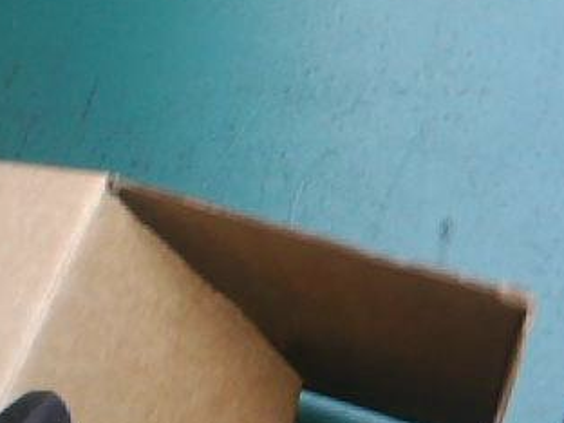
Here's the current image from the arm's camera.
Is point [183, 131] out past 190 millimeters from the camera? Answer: yes
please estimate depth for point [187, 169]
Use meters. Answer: Approximately 0.441 meters.
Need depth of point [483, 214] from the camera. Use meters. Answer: Depth: 0.410 meters.
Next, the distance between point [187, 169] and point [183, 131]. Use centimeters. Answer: Somewhere around 2.2 centimeters.
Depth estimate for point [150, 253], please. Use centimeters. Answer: It's 26.1 centimeters away.
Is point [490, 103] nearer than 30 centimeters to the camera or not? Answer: no
